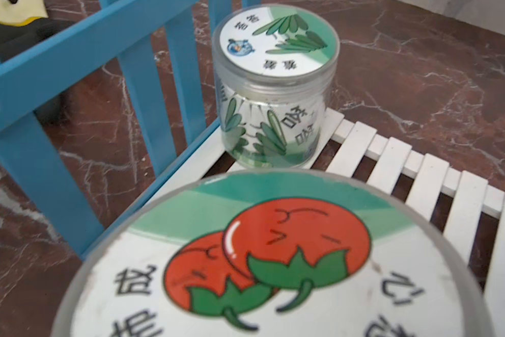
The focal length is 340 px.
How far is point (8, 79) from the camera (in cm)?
13.4
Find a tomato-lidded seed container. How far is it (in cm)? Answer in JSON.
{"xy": [272, 321], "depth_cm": 6.4}
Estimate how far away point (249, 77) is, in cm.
20.4
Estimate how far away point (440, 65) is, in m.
0.39
